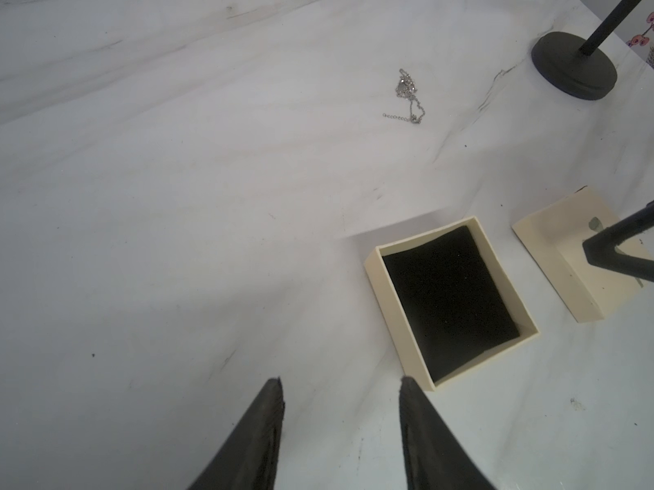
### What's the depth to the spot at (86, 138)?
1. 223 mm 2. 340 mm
1.

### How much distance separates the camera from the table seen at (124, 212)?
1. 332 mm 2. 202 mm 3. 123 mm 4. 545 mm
2.

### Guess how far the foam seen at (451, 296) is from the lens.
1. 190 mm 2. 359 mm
1.

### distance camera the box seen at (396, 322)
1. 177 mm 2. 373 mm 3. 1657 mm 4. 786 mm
1.

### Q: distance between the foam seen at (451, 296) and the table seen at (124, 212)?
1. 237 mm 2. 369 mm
1.

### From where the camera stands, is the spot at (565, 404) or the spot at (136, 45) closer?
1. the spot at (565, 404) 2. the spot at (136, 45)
1.

